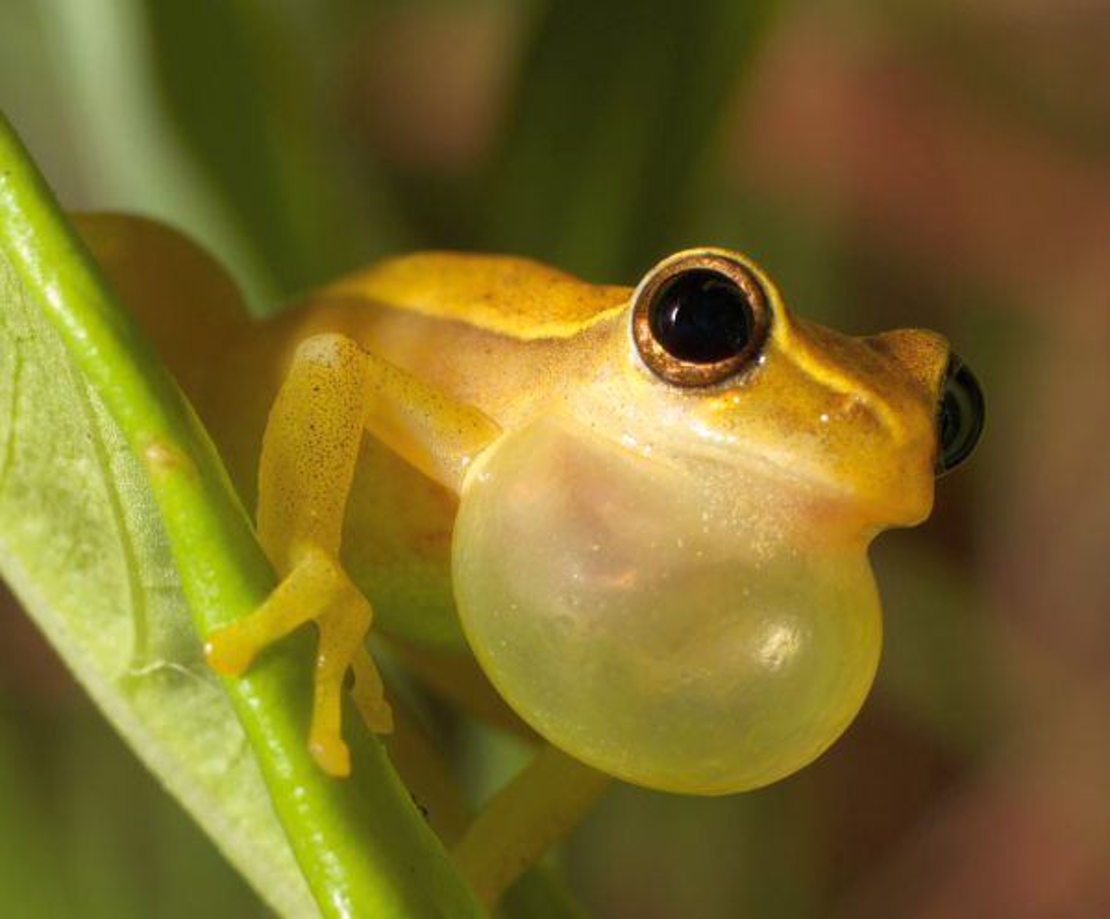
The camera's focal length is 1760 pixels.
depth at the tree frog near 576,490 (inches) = 1.7
